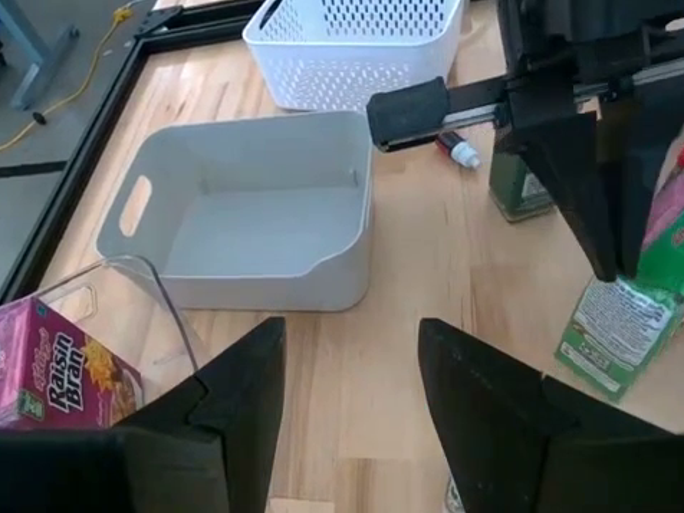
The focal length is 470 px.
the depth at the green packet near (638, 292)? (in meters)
Approx. 0.203 meters
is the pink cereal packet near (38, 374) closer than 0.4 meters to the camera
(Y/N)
Y
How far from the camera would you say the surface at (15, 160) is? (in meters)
Approx. 2.038 meters
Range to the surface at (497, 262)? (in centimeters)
Approx. 35.3 centimeters
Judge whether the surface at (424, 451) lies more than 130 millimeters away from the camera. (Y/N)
Y
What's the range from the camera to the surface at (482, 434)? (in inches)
Approx. 3.0 inches
